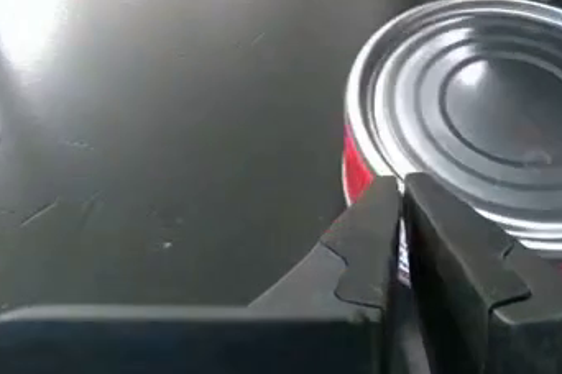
- the tin @ column 525, row 130 lateral position vs fingertips: 1.1 inches to the right
- the tin @ column 525, row 130 forward offset from the fingertips along the gripper's axis: 0.6 inches
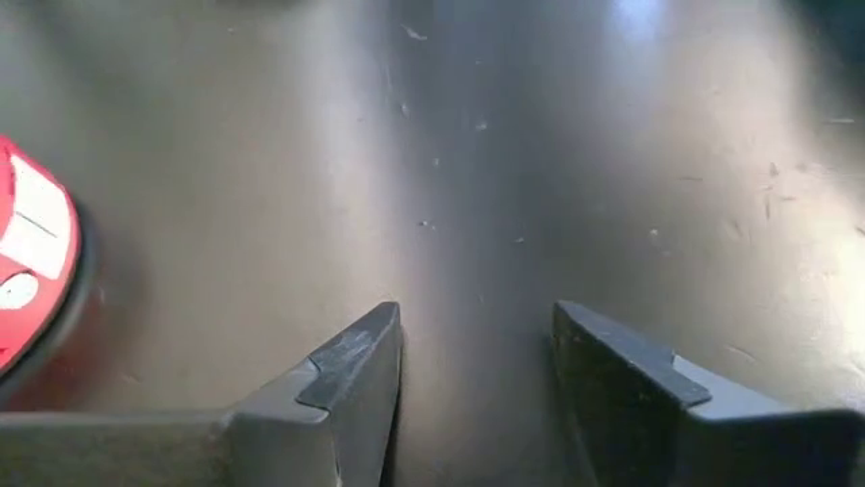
- the red-sided tin @ column 27, row 272 lateral position vs fingertips: 4.2 inches to the left
